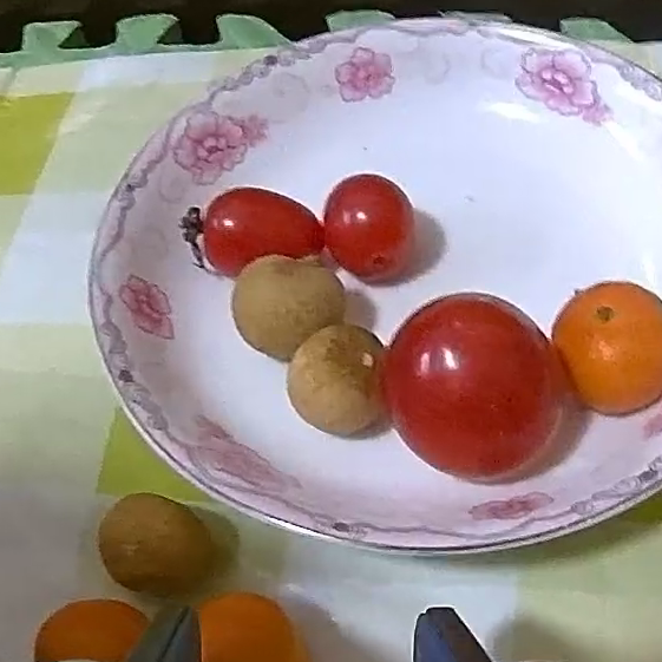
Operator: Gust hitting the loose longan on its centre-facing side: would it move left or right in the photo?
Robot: left
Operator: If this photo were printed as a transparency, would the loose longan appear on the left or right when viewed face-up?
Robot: left
